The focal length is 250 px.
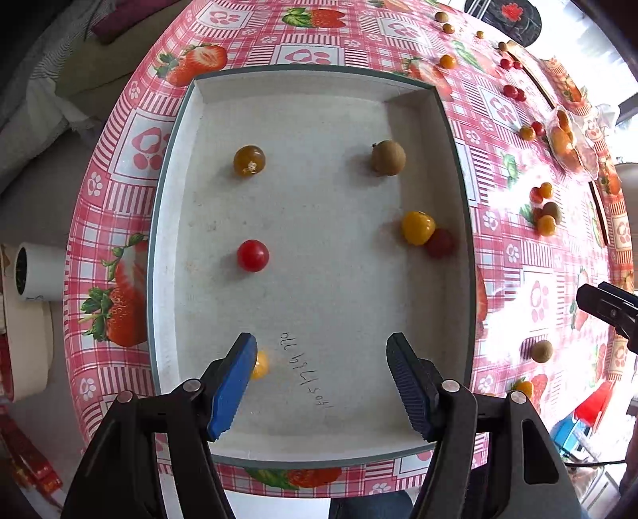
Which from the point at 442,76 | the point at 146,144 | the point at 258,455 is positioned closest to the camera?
the point at 258,455

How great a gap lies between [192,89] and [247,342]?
0.199 meters

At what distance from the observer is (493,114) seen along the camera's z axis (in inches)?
7.93

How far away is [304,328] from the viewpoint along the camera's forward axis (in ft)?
0.529

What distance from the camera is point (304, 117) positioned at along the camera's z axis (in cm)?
17.5

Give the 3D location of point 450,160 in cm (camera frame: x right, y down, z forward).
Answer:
(9.8, -8.5, 15.4)

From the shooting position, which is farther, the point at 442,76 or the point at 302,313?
the point at 442,76

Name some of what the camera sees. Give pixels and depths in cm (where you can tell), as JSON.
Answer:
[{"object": "yellow tomato", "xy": [418, 228], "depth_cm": 15.4}, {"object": "red tomato", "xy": [252, 256], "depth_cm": 14.6}, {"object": "shallow grey tray", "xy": [176, 132], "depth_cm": 13.6}, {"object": "small kiwi", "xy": [388, 157], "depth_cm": 15.7}, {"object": "brown-yellow tomato", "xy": [249, 161], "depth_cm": 14.9}, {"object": "yellow fruit", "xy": [261, 364]}]

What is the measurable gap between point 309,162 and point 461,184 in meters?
0.113

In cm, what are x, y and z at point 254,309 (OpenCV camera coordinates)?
(-4.5, 2.5, 16.0)

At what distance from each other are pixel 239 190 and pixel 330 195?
0.066m

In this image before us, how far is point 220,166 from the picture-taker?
6.57 inches

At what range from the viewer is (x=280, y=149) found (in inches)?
6.73

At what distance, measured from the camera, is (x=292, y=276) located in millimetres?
164

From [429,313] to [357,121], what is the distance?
0.544 feet

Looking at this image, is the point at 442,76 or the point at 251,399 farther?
the point at 442,76

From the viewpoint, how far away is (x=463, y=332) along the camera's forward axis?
147 mm

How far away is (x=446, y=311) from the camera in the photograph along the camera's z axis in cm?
16.8
